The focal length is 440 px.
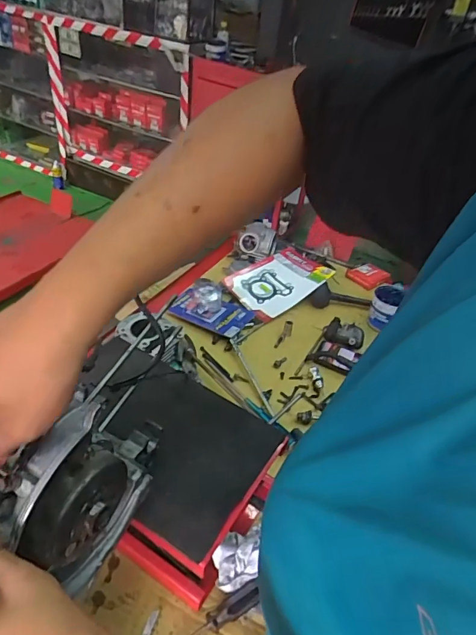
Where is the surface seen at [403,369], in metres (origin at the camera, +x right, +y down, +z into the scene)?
(0.110, 0.034, 0.293)

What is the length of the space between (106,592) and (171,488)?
182mm

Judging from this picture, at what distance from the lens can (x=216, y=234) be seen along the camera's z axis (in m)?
0.34

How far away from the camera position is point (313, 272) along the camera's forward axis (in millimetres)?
1277

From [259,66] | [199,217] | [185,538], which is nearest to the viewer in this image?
[199,217]

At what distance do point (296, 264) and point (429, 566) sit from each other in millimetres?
1128

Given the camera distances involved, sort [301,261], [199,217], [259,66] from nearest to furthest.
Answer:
[199,217], [301,261], [259,66]

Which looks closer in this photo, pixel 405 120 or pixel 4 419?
pixel 4 419

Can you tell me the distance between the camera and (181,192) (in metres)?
0.30

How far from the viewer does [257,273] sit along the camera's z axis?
127.1 centimetres

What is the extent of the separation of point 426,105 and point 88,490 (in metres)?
0.43

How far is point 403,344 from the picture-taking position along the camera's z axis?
301mm

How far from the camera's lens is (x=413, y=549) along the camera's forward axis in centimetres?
23.2

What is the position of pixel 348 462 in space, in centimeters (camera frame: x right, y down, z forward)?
(7.7, 10.2, 30.8)

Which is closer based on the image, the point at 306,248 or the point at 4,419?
the point at 4,419

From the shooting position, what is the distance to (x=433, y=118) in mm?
316

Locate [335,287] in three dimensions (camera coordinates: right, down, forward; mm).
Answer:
(299, -93, 1355)

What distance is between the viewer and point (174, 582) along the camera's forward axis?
62.6 cm

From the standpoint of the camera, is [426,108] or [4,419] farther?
[426,108]

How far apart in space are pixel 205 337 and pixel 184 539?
56.7 cm

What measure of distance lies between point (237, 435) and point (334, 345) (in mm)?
483

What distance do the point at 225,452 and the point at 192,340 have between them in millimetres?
430

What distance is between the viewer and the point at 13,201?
2.46 meters
